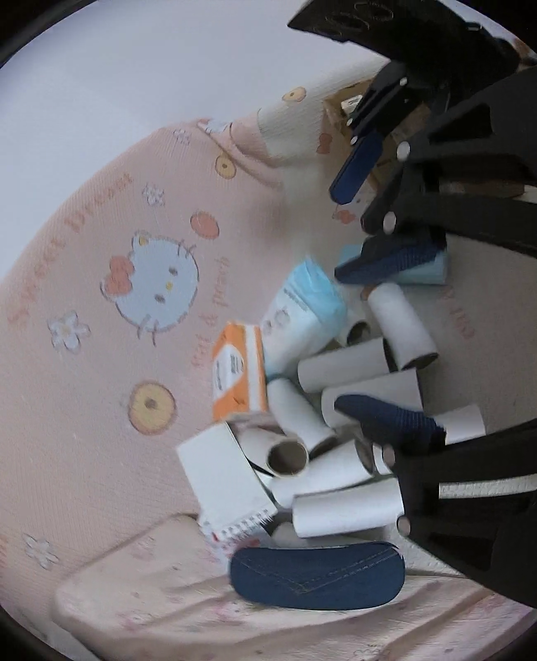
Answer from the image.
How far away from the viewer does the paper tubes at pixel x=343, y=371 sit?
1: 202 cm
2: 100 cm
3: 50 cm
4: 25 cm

4: 25 cm

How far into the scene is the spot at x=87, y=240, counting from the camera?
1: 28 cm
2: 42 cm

1: 28 cm

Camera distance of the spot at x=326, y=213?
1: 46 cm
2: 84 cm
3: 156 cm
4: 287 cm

1: 46 cm

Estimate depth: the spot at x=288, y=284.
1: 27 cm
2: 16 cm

1: 27 cm

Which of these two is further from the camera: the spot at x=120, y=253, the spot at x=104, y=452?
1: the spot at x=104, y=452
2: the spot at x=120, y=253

2: the spot at x=120, y=253

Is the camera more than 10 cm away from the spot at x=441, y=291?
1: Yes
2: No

1: Yes

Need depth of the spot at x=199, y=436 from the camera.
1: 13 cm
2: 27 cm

2: 27 cm

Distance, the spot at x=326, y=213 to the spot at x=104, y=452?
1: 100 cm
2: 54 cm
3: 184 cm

2: 54 cm

